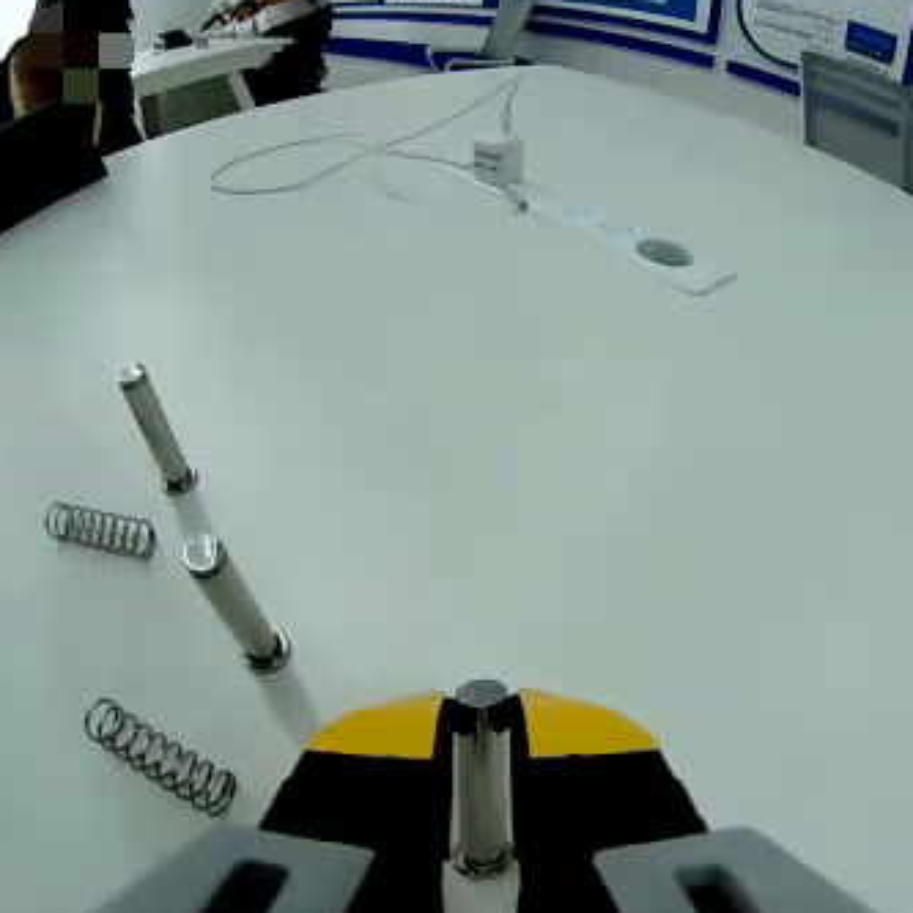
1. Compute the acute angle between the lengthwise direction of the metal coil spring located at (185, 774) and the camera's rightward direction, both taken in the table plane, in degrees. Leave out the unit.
19
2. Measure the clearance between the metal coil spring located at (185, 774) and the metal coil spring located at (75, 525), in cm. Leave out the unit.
6.1
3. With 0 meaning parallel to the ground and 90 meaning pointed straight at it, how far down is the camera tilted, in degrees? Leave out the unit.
47
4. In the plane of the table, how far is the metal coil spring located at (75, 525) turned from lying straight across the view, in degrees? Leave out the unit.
7
